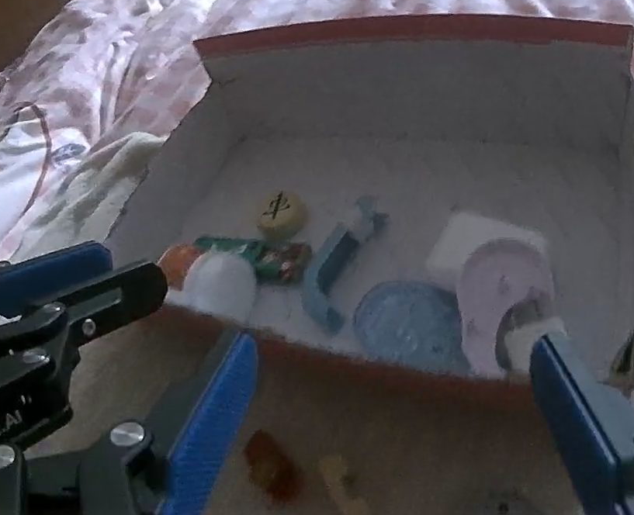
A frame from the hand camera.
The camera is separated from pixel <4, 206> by 0.447 meters.
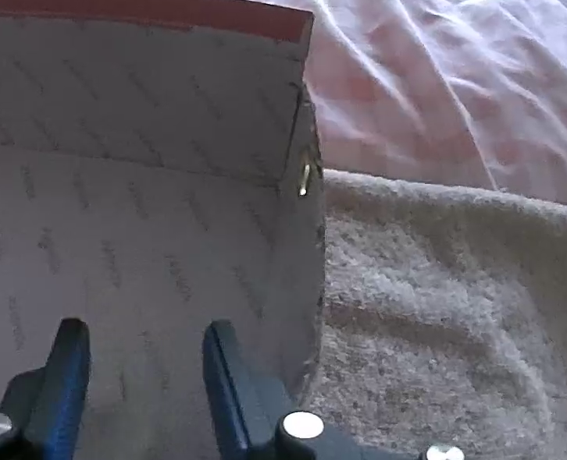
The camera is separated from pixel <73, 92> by 0.180 meters.
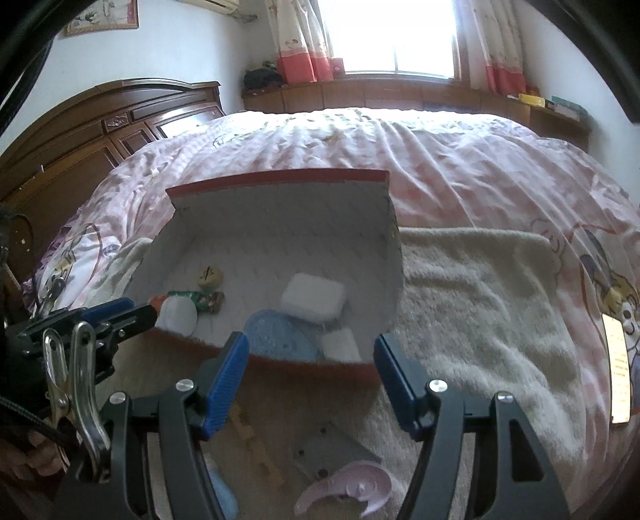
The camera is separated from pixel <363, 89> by 1.688 meters.
